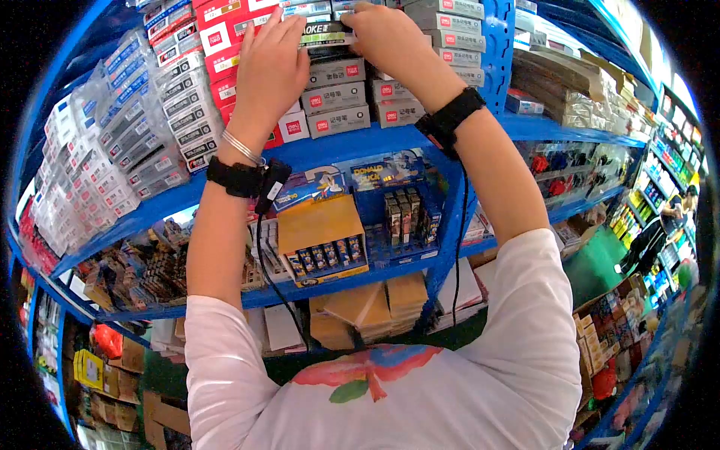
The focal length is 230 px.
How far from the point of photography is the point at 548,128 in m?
0.420

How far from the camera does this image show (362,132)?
328 millimetres

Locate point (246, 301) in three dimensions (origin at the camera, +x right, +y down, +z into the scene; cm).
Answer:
(-37.9, 21.9, 65.3)

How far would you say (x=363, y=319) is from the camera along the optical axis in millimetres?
901

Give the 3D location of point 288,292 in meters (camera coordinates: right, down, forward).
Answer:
(-0.230, 0.179, 0.656)

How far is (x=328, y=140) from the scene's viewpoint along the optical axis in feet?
1.077

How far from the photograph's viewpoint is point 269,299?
666 millimetres

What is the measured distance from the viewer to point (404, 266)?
2.214 ft

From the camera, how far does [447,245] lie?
688mm

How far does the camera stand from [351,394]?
228 mm

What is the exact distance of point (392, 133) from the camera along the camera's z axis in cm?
34.1
